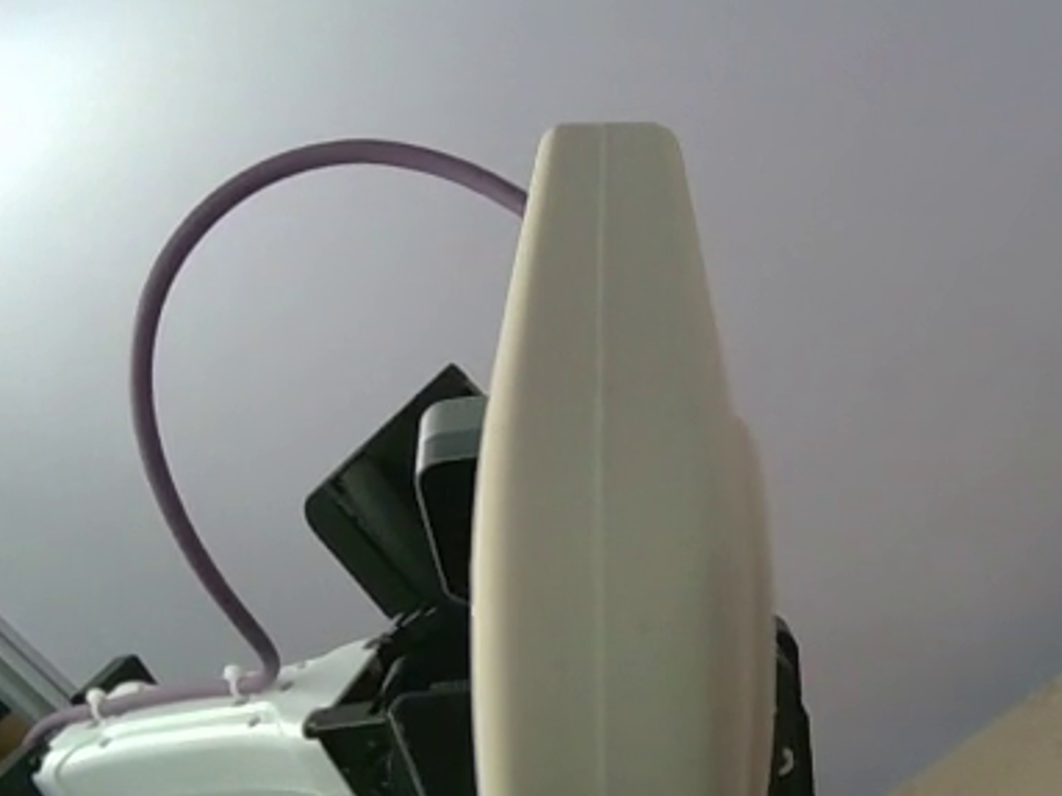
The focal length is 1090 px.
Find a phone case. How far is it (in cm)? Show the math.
Pixel: (616, 694)
Opposite edges: (472, 657), (775, 657)
Apparent size = 775 - 472 = 303 px
Real size ≈ 1.6 cm
Depth = focal length * real size / apparent size = 1090 * 1.6 / 303 = 5.8 cm
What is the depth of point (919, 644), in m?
0.804
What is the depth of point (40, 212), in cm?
71.9
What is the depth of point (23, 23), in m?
0.680
